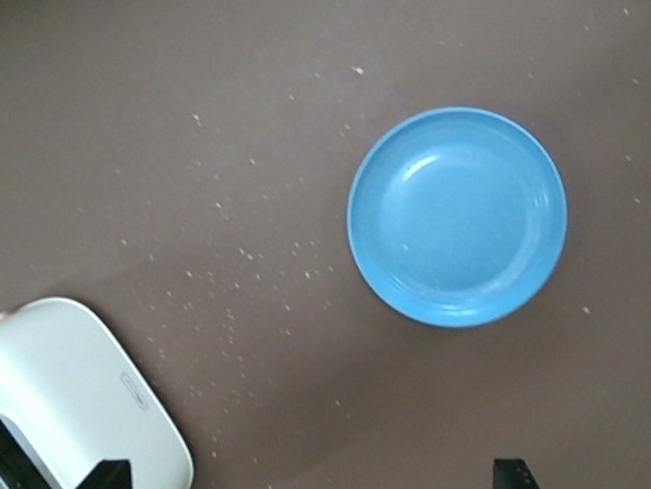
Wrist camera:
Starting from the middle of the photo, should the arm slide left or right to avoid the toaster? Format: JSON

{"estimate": "right"}

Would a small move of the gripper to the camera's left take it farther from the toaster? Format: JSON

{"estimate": "no"}

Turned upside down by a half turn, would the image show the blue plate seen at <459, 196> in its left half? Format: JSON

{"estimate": "yes"}

